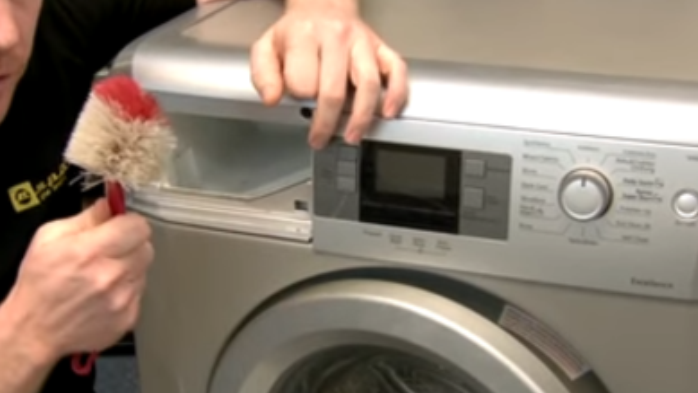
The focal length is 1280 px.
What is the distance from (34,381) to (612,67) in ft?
1.80

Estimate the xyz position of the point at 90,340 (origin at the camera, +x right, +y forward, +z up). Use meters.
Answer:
(-0.21, 1.06, -0.12)

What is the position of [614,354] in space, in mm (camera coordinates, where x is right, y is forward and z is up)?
(228, 1099, -136)

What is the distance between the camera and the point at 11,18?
108cm

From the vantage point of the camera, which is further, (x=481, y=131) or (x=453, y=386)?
(x=453, y=386)

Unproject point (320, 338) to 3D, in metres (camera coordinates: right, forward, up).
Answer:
(-0.03, 1.17, -0.13)

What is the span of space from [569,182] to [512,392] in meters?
0.19

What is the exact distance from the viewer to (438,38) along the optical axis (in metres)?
1.19

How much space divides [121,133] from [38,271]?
0.13 meters

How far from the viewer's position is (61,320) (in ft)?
3.40

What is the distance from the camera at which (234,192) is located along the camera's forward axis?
1.21m

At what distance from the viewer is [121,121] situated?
102cm

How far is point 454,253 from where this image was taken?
1111 millimetres

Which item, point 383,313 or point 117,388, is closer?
point 383,313

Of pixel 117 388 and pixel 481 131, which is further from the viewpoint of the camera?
pixel 117 388

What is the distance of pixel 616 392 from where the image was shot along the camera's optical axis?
43.8 inches

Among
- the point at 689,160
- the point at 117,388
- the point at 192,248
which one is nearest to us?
the point at 689,160

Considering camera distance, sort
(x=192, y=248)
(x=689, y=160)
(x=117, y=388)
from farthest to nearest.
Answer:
(x=117, y=388)
(x=192, y=248)
(x=689, y=160)

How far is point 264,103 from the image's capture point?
112 cm

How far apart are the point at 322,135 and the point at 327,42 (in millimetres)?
85

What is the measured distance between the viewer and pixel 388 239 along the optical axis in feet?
3.70

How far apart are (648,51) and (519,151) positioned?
0.18 metres

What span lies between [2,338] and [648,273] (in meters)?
0.53
